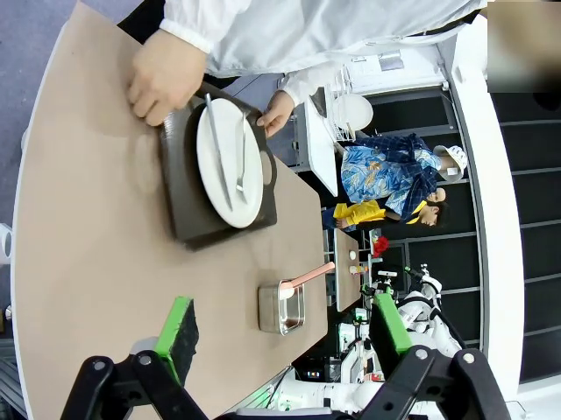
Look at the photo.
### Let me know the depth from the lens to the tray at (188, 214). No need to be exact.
Roughly 47 cm

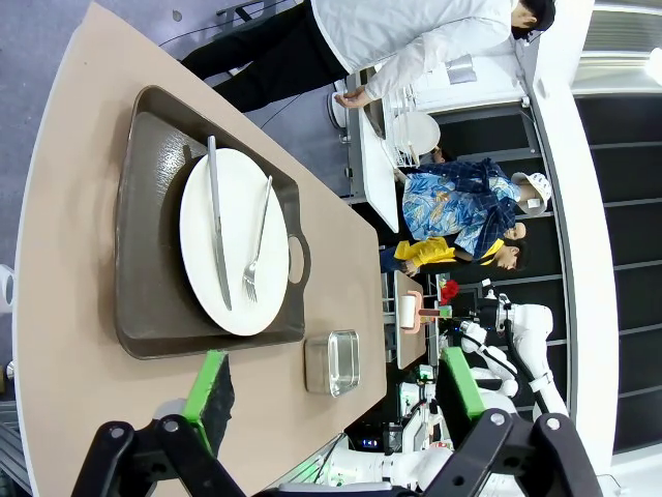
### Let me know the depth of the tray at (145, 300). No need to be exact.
Roughly 36 cm

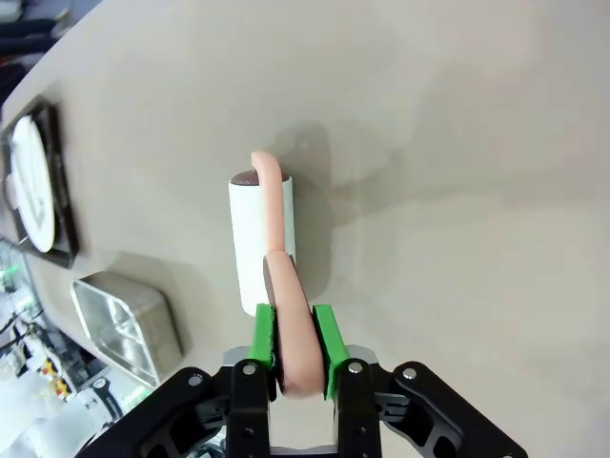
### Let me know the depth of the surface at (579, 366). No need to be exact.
Roughly 18 cm

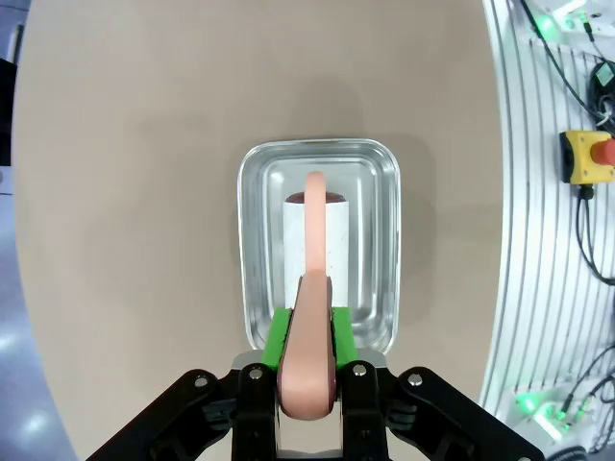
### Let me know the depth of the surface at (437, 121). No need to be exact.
Roughly 30 cm

